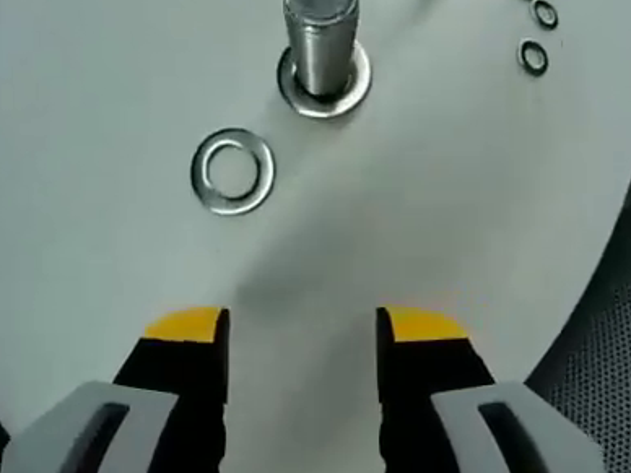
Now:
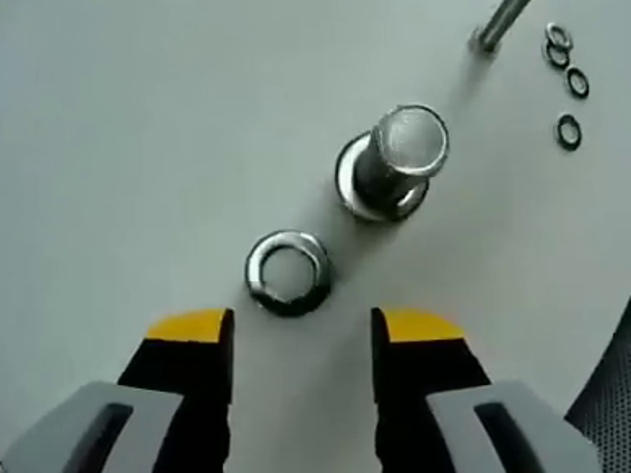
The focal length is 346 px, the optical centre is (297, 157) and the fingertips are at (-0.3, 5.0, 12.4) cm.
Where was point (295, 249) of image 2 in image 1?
[242, 150]
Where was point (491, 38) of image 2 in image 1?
out of view
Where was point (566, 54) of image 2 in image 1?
out of view
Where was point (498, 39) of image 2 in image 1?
out of view
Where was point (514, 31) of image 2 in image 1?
out of view
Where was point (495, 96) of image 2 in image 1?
[452, 18]
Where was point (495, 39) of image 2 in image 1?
out of view
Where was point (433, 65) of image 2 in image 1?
out of view
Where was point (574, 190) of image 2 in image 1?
[538, 117]
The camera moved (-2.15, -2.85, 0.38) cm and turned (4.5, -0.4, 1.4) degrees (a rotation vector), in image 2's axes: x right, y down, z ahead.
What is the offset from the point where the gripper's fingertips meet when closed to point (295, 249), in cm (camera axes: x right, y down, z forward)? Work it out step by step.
Same point in image 1: (242, 150)
Lens distortion: small
Without the rotation = (242, 150) rotated by (-4.5, 0.4, -1.4) degrees = (245, 179)
Shift in y = 179 - 249 = -70 px
Pixels from centre = 179 - 157 = 22 px
Depth = (focal length · move down - pixels from centre · move ahead) / shift = (346 · (-2.85) - 22 · 0.38) / (-70) = (-986.1 - 8.36) / (-70) = -994.46 / (-70) = 14.2 cm
Right of the camera = (x - centre x) · depth / focal length = (295 - 297) · 14.2 / 346 = -0.1 cm
Down from the camera = (y - centre y) · depth / focal length = (249 - 157) · 14.2 / 346 = 3.8 cm
Offset = (right, down, depth) - fingertips = (-0.1, 3.8, 14.2) - (-0.3, 5.0, 12.4) = (0.2, -1.2, 1.8) cm
Between the fingers? no
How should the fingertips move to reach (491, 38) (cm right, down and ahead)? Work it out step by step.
Same point in image 1: out of view, so can't triangulate
Depth by eye ≈ 13.9 cm
Right of the camera ≈ 9.3 cm
Down from the camera ≈ -5.7 cm
Offset = (right, down, depth) - fingertips = (9.3, -5.7, 13.9) - (-0.3, 5.0, 12.4) = (9.6, -10.7, 1.5) cm
Between the fingers? no
